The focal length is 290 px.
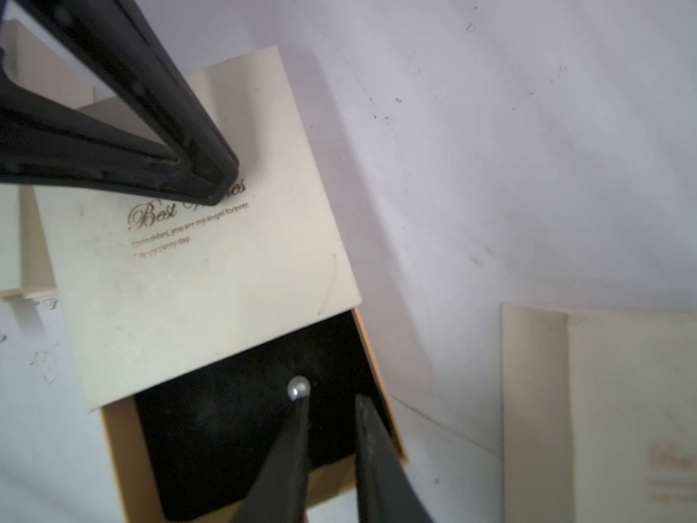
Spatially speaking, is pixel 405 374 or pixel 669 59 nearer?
pixel 405 374

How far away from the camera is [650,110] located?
154 mm

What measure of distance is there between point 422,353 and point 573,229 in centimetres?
9.0

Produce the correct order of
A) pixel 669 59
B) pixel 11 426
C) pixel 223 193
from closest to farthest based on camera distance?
pixel 223 193 < pixel 11 426 < pixel 669 59

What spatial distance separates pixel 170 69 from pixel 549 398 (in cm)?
14.9

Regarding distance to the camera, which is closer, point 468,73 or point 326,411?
point 326,411

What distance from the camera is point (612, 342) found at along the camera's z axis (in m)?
0.104

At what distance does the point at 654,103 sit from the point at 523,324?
13.2 cm

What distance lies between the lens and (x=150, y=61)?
0.192 ft

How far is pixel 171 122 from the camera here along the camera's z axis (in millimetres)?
70

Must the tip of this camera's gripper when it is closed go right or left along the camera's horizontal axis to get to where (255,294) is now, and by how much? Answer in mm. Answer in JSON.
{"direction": "left", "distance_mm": 25}

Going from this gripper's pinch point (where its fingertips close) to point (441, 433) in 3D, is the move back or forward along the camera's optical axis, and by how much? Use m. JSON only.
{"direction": "forward", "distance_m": 0.034}

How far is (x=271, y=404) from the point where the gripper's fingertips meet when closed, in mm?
32

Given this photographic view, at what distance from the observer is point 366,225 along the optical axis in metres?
0.134

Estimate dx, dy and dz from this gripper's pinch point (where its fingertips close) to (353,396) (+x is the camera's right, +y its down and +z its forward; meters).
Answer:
(0.007, 0.002, 0.021)

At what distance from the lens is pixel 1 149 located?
0.057 metres

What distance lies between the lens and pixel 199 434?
11.1 centimetres

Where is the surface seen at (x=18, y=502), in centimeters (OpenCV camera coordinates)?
(-13.1, 8.9, 11.0)

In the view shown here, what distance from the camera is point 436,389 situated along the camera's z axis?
0.131 meters

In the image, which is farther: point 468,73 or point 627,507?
point 468,73

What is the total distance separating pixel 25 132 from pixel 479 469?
7.22 inches

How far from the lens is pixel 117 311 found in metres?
0.089

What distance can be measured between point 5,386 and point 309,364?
12.6 centimetres

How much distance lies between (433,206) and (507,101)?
0.208 feet

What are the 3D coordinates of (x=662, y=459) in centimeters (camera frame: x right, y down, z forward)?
(9.9, 5.9, 10.2)

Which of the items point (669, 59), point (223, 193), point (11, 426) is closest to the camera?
point (223, 193)

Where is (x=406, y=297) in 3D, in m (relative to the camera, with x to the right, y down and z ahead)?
(0.025, 0.015, 0.133)
